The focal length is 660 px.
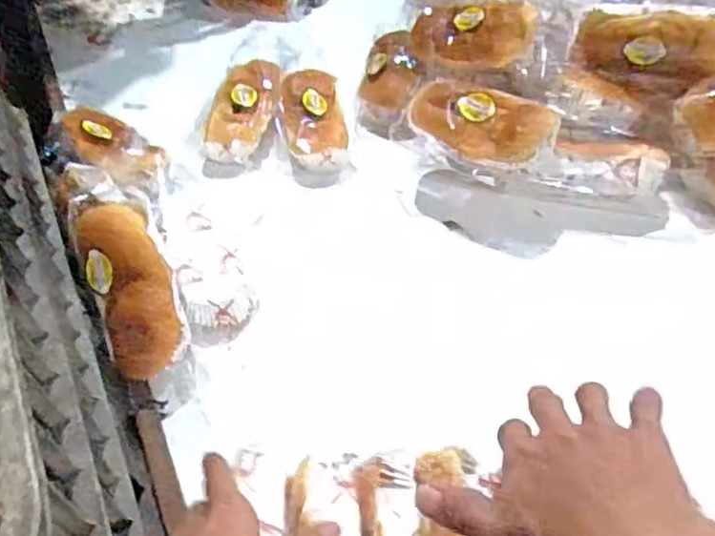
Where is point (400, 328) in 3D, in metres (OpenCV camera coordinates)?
(0.038, 0.054, 0.591)

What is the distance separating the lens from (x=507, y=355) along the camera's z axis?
573mm

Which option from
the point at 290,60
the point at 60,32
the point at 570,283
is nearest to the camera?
the point at 570,283

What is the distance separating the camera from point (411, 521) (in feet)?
1.378

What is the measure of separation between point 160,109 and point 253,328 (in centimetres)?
34.0

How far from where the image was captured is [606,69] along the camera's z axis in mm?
634

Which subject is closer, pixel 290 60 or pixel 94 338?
pixel 94 338

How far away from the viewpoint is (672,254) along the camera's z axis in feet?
1.981

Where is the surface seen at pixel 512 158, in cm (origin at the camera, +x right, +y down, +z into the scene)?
(13.8, -9.7, 58.9)

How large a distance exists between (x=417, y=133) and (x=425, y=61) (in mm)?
131

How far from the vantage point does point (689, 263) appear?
597mm

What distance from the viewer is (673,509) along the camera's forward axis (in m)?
0.278

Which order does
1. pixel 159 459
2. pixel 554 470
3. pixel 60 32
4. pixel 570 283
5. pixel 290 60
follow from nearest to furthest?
1. pixel 554 470
2. pixel 159 459
3. pixel 570 283
4. pixel 290 60
5. pixel 60 32

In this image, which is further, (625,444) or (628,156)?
(628,156)

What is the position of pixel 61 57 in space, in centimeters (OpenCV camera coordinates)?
(-38.6, -27.4, 85.6)

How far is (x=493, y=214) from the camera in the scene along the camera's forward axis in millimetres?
651

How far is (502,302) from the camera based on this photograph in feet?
1.960

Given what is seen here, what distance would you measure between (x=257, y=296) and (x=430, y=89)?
258mm

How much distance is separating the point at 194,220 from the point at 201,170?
121mm

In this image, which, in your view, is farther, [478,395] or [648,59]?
[648,59]

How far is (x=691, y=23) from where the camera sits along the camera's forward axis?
0.597 m

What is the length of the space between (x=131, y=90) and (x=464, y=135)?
44.7 cm

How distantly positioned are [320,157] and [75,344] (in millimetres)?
307
